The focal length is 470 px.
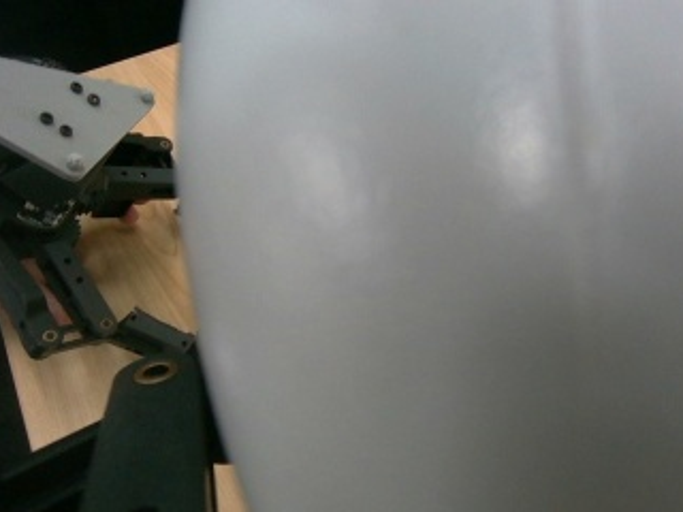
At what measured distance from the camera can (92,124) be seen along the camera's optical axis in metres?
0.197

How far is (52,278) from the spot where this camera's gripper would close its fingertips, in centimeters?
18.9

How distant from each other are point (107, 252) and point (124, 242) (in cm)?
1.2

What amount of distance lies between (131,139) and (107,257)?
0.086 m

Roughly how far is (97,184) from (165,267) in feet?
0.238

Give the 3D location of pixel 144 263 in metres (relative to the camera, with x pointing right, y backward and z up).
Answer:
(-0.123, -0.302, -0.005)

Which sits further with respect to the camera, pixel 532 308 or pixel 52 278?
pixel 52 278

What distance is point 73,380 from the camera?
0.845 feet

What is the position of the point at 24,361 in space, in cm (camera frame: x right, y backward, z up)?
(-17.3, -26.8, -5.8)

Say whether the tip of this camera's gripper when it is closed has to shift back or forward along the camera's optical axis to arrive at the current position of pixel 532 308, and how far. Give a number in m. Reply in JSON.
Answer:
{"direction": "back", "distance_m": 0.060}

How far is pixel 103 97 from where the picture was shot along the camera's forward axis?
20.4 cm

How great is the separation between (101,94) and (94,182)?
0.051 meters

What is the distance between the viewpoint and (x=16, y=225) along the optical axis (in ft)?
0.699

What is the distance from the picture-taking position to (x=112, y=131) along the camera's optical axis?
0.660 ft

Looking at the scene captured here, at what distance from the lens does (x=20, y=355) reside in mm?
270

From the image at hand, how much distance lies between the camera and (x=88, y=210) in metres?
0.247

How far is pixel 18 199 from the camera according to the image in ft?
0.692

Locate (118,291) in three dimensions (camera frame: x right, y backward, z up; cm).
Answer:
(-13.3, -29.0, -2.1)

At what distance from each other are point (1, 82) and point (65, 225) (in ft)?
0.226

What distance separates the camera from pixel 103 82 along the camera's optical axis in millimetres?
206

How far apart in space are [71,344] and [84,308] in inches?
0.77
